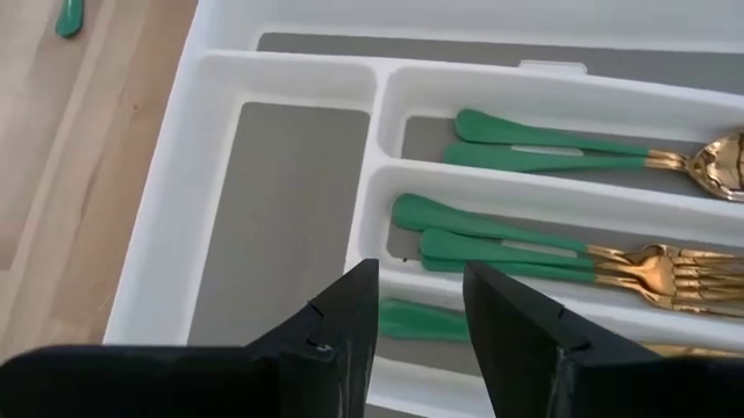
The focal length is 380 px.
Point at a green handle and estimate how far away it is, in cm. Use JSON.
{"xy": [420, 214], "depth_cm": 22.8}
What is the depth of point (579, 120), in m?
0.225
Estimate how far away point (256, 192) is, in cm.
25.2
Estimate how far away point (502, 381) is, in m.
0.078
